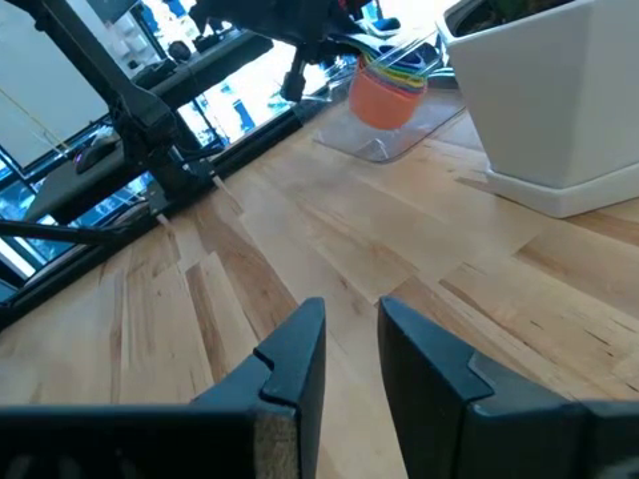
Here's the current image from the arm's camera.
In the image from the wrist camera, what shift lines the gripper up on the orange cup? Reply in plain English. To aim the arm at the orange cup, jog it 6.1 cm to the right and 2.9 cm up.
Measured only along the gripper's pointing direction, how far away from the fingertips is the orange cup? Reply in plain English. Counting only the direction the gripper points, the orange cup is ahead of the jaw tips by 40.0 cm.
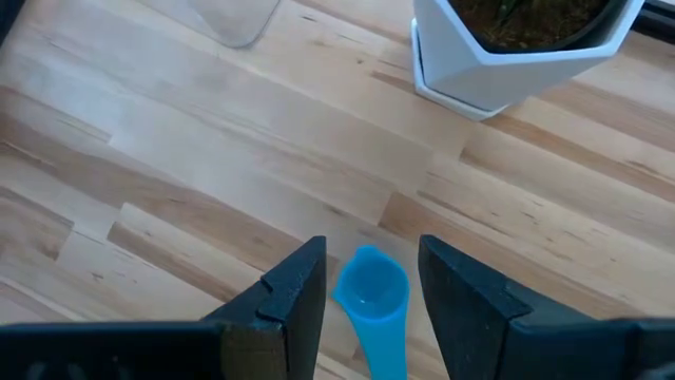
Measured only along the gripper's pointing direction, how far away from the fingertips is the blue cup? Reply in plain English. Counting only the direction the gripper points, the blue cup is ahead of the jaw tips by 16.6 cm.
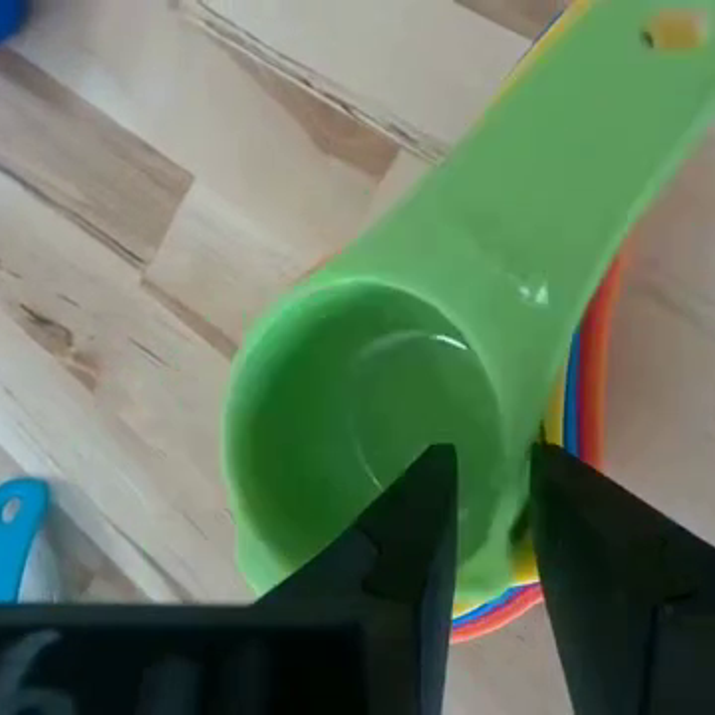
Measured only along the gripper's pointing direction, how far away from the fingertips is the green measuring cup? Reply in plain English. Counting only the direction the gripper points, the green measuring cup is ahead of the jaw tips by 3.7 cm.
